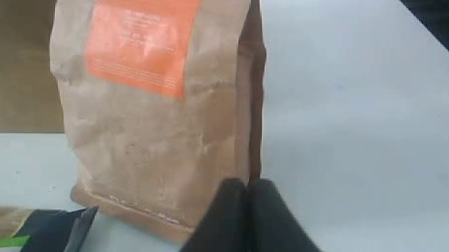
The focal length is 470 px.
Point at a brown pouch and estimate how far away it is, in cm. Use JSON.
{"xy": [158, 50], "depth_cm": 26.5}
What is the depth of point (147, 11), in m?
0.27
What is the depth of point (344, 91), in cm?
43.9
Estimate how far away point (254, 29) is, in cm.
25.4
